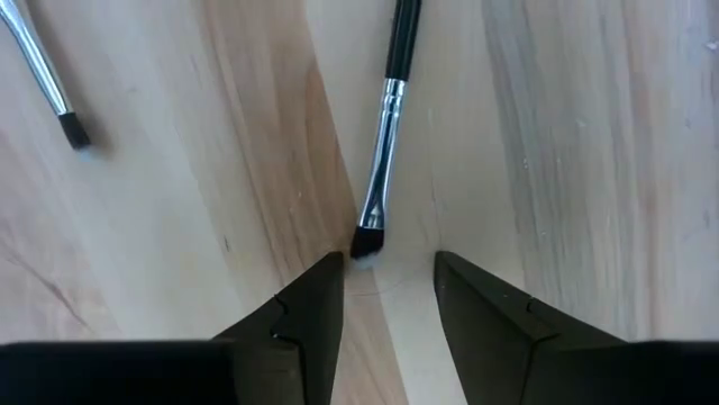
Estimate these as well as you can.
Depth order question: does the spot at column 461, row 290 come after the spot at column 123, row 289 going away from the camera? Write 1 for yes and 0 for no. 0
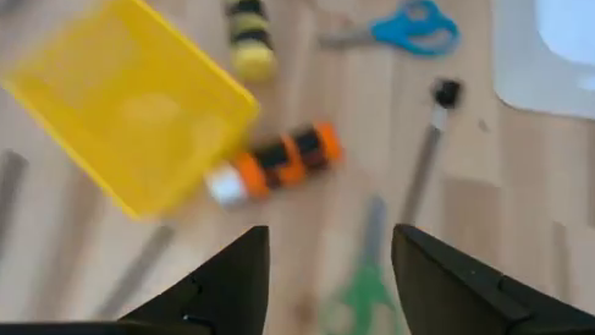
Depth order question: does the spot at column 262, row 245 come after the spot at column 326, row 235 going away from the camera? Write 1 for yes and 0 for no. 0
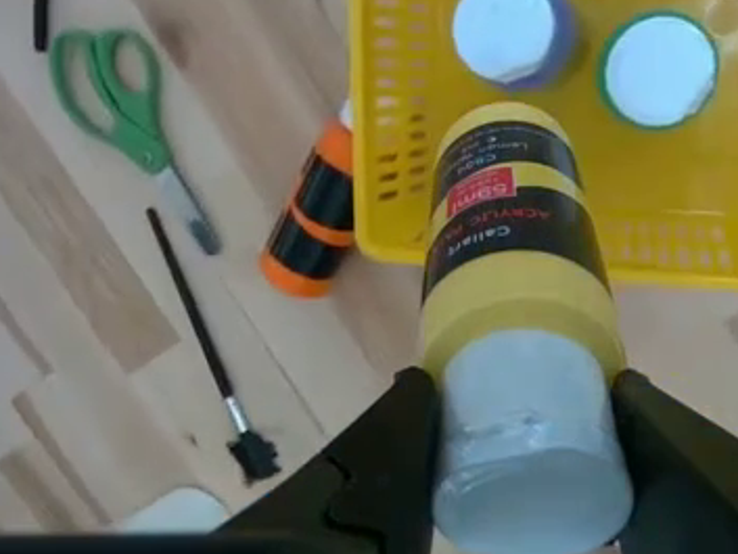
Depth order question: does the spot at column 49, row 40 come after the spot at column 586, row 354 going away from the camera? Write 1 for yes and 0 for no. 1
